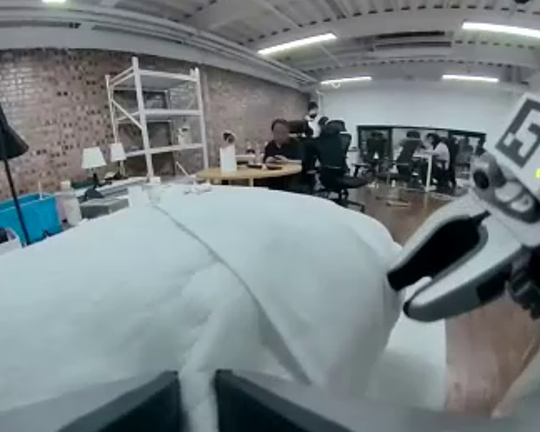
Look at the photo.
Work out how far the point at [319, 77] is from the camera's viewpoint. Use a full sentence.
In this image, the depth of the point at [319, 77] is roughly 249.9 inches.
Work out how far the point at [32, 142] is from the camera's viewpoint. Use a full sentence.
In this image, the depth of the point at [32, 142] is roughly 70.4 inches.
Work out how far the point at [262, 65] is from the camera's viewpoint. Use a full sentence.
In this image, the depth of the point at [262, 65] is roughly 201.6 inches.
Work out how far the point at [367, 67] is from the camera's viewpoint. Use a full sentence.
In this image, the depth of the point at [367, 67] is roughly 232.2 inches.
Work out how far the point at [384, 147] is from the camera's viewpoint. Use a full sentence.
In this image, the depth of the point at [384, 147] is roughly 246.3 inches.
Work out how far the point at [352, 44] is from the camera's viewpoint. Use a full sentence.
In this image, the depth of the point at [352, 44] is roughly 184.6 inches.
